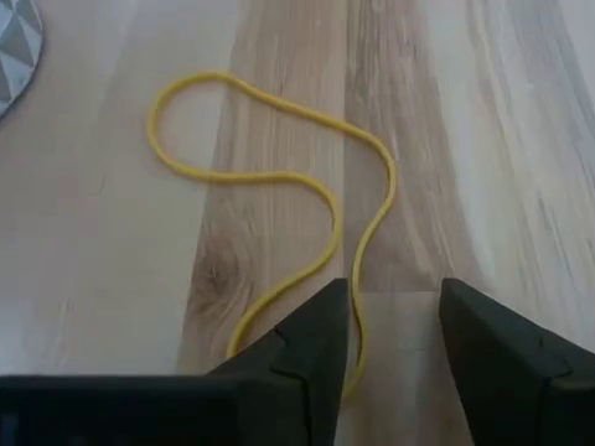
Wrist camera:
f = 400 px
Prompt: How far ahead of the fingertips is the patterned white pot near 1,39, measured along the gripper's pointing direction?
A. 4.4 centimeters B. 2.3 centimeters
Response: A

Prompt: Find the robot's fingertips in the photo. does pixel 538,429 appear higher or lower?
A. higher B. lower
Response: B

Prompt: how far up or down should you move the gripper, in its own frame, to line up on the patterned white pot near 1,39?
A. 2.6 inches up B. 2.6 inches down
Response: A

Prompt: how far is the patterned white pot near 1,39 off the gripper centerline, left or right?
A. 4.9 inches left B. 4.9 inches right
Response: A

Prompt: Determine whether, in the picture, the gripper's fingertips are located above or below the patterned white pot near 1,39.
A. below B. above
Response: A

